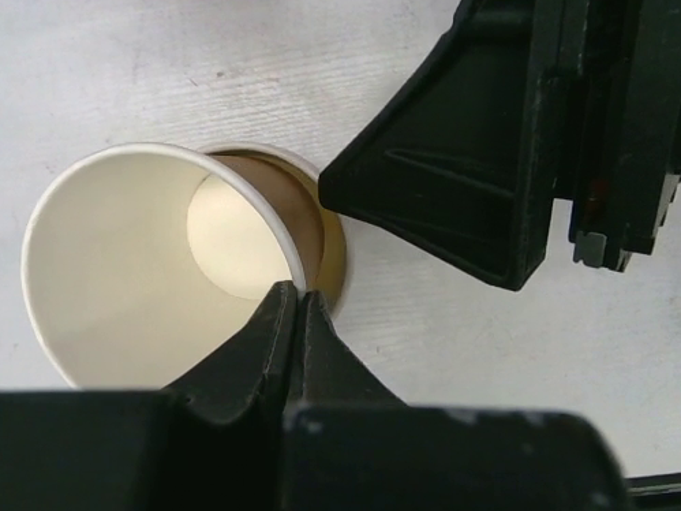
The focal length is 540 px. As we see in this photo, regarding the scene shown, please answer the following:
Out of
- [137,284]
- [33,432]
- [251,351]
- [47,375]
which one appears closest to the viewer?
[33,432]

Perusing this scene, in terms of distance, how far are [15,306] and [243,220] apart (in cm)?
19.2

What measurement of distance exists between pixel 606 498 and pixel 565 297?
1.005 ft

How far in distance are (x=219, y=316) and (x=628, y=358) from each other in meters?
0.247

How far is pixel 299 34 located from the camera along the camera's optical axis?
28.8 cm

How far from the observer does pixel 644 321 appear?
318 mm

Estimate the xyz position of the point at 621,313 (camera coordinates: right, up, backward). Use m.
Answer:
(0.162, -0.033, -0.317)

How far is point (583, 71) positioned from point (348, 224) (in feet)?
0.666

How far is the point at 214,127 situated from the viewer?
29.5 cm

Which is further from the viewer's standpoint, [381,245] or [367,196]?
[381,245]

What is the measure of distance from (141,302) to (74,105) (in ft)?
0.545

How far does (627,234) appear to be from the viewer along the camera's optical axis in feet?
0.410

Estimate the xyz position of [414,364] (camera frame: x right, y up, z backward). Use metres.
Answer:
(0.043, -0.064, -0.320)

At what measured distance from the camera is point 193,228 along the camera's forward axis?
0.210 meters

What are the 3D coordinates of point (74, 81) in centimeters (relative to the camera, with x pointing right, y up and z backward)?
(-14.9, 9.7, -28.9)

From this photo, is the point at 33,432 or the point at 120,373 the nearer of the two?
the point at 33,432

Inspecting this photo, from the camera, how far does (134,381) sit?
0.169 m

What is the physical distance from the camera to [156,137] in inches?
11.62

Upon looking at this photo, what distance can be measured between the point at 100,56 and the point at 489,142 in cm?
24.1

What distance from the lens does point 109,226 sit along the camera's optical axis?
17.0cm

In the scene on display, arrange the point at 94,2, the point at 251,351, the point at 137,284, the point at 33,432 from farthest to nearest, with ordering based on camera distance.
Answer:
the point at 94,2 → the point at 137,284 → the point at 251,351 → the point at 33,432

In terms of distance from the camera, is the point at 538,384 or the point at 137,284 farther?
the point at 538,384

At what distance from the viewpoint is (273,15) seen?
0.940 ft
